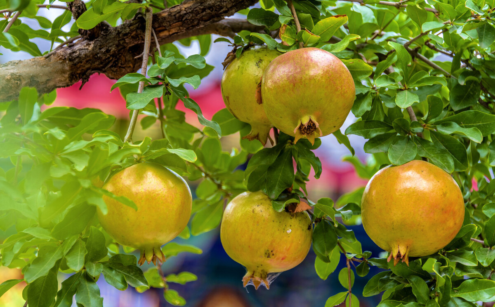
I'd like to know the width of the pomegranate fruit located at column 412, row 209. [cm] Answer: In reality, the pomegranate fruit located at column 412, row 209 is 8.9 cm wide.
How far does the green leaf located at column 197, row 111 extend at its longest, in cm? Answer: At full length, the green leaf located at column 197, row 111 measures close to 6.3 cm.
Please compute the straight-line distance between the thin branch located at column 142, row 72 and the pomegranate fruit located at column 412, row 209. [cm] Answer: Between the thin branch located at column 142, row 72 and the pomegranate fruit located at column 412, row 209, the distance is 26.7 cm.
